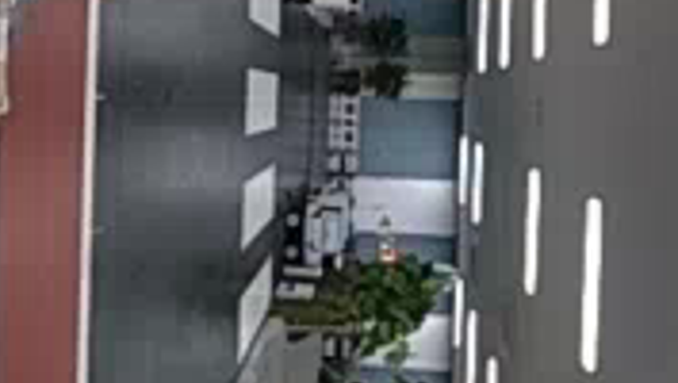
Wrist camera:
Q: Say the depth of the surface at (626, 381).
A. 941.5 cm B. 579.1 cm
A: B
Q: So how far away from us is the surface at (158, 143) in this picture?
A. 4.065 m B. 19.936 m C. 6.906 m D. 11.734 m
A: A
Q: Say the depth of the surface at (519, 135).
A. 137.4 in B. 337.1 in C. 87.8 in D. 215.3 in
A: B
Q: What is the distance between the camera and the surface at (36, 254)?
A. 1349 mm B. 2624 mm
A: B
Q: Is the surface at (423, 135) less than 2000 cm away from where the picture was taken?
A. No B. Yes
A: B
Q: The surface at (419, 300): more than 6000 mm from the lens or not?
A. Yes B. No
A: A
